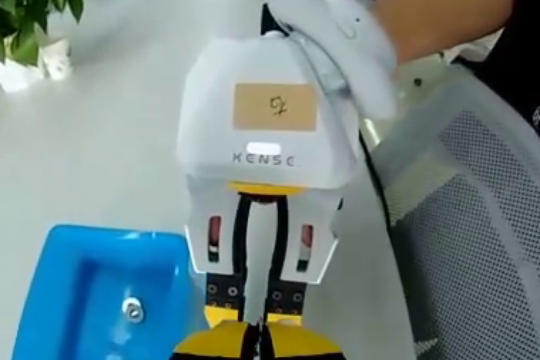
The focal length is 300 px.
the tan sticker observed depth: 9.0 centimeters
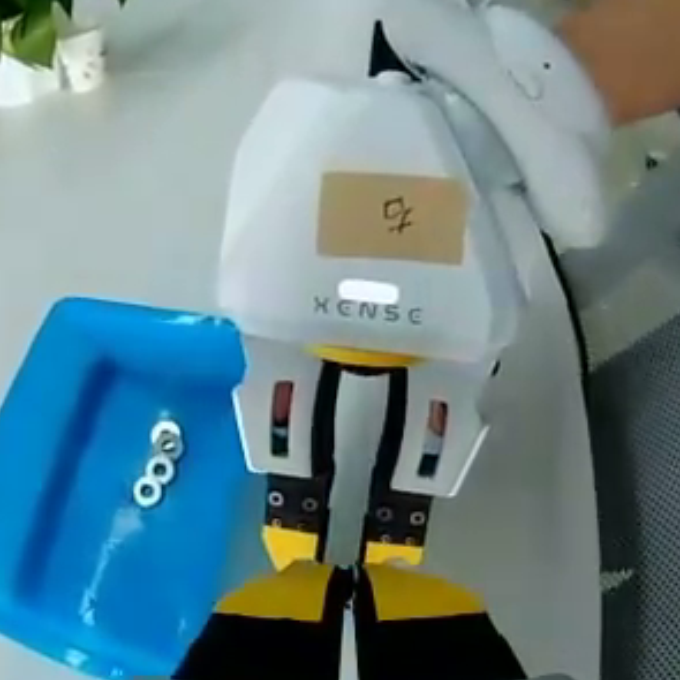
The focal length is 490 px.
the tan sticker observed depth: 7.9 centimeters
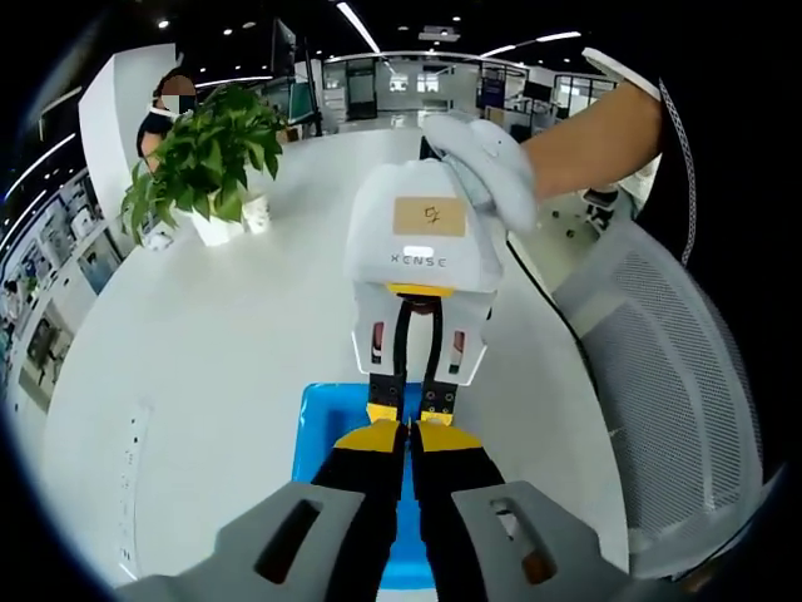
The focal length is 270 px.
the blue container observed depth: 23.0 centimeters
